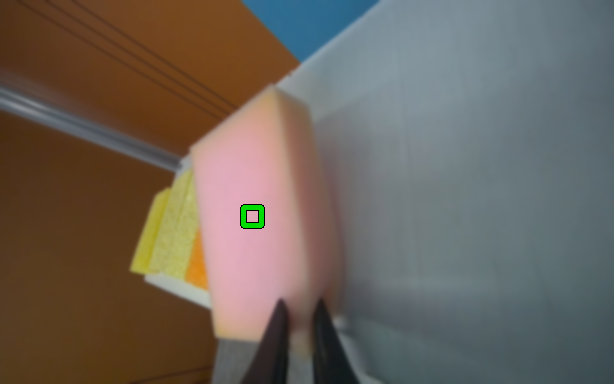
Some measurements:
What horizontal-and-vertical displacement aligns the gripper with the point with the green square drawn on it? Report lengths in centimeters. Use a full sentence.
To line the gripper up with the point with the green square drawn on it, it should move 2.0 centimetres left and 3.0 centimetres up.
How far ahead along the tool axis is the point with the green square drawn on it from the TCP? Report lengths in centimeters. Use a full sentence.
To be level with the point with the green square drawn on it, the gripper must still advance 2.2 centimetres.
